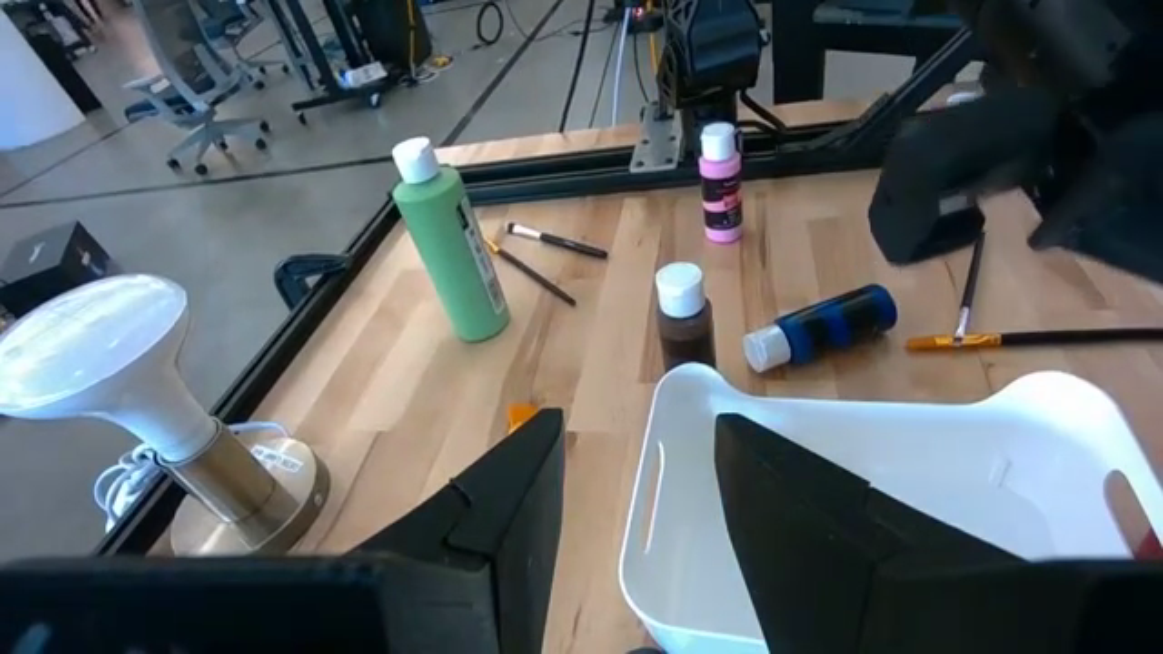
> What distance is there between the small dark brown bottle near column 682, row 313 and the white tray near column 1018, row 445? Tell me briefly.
About 17.7 centimetres apart.
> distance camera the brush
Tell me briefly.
Its depth is about 36.8 centimetres.
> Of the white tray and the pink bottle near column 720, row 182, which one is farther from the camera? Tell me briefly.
The pink bottle is farther.
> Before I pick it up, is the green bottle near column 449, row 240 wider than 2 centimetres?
yep
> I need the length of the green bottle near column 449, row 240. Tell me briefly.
Approximately 16.5 centimetres.
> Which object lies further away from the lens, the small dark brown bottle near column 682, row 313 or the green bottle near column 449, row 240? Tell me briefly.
The farther one is the green bottle.
